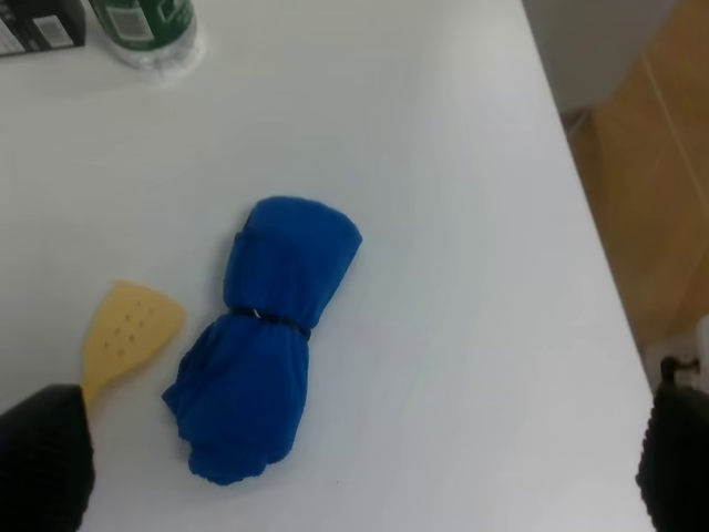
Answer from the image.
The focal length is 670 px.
Q: Would the point at (189, 376) be farther from the viewpoint than the point at (343, 125)?
A: No
Q: What is the distance between the camera and the point at (67, 411)? Reply in plain English.
A: It's roughly 10.9 centimeters from the lens.
Q: For this image, determine the depth of the rolled blue cloth at pixel (266, 331). Reply in plain English.
A: I'd estimate 36.9 centimeters.
Q: Work out how far the point at (343, 125) is from the rolled blue cloth at pixel (266, 331). Reply in plain English.
A: Straight line: 17.1 centimeters.
Q: Depth estimate for the point at (37, 252), please. Reply in plain English.
A: Roughly 43.5 centimeters.
Q: Which of these two is further from the camera: the point at (377, 90), the point at (351, 484)? Reply in plain English.
A: The point at (377, 90) lies farther out.
Q: How much is the distance from the point at (37, 252) to the point at (67, 411)? Reply in plain English.
A: Around 36.3 centimeters, point to point.
Q: How far from the point at (58, 58) is the point at (351, 484)? Reply in plain English.
A: They're about 35.6 centimeters apart.
